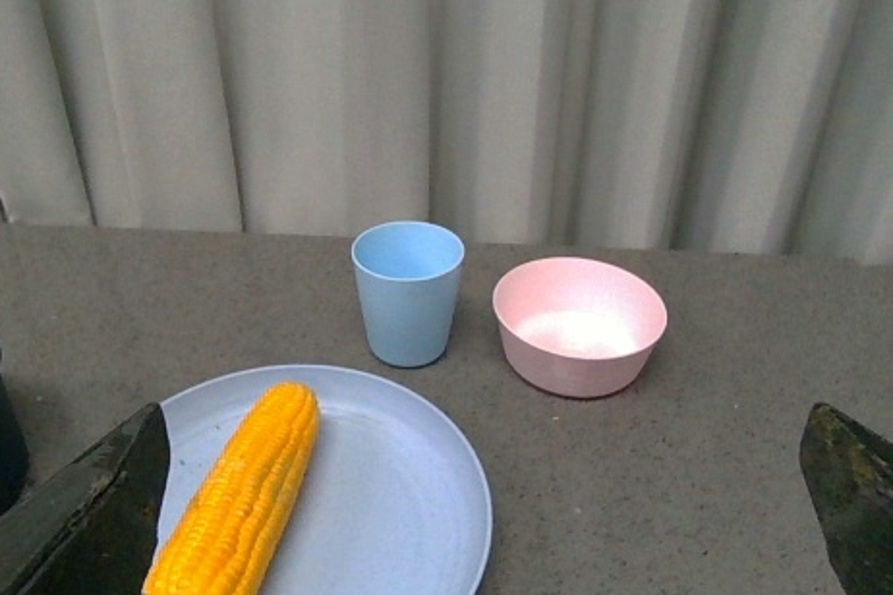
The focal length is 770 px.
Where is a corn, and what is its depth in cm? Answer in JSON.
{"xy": [205, 578], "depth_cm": 34.2}
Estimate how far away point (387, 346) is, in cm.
53.9
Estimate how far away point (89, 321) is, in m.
0.596
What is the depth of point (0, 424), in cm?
42.1
